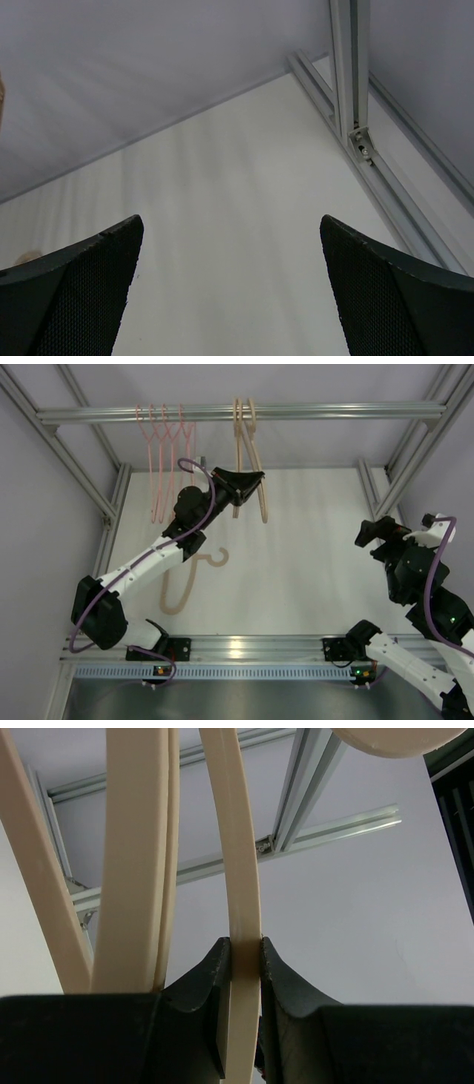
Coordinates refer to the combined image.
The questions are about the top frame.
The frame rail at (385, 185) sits 15in from the gripper's fingertips.
